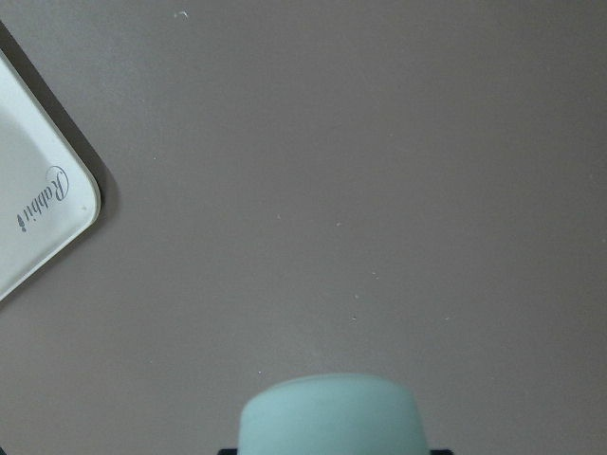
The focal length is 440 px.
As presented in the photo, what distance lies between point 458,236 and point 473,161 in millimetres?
53

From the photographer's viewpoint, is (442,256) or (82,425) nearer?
(442,256)

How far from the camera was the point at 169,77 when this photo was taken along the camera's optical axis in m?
0.333

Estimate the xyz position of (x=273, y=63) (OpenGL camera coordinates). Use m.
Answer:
(-0.021, 0.116, -0.307)

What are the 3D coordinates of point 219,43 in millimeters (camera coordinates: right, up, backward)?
(-60, 133, -314)

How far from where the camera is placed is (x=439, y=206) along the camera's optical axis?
1.000 ft

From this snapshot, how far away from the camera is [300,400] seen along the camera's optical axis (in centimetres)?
12.3

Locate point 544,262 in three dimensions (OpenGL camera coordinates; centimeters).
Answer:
(16.2, -2.2, -29.6)

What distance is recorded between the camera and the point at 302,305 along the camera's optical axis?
1.188ft

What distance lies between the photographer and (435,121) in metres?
0.288

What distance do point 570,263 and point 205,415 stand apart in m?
0.348

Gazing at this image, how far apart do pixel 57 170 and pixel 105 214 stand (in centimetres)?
5.5

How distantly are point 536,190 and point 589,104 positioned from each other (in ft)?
0.189

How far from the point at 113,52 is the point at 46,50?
0.210 ft

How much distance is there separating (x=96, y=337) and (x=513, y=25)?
0.445 metres

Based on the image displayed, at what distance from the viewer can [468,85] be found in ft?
0.907

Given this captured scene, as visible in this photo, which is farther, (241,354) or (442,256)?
(241,354)

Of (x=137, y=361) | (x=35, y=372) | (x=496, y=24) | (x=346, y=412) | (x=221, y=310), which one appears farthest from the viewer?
(x=35, y=372)

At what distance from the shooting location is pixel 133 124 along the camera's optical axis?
1.164 feet

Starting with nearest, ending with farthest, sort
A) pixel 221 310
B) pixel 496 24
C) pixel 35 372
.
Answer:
pixel 496 24, pixel 221 310, pixel 35 372

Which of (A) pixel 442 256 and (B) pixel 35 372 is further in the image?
(B) pixel 35 372

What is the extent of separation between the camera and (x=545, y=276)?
29.9 centimetres

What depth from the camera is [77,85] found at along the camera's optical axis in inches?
14.11
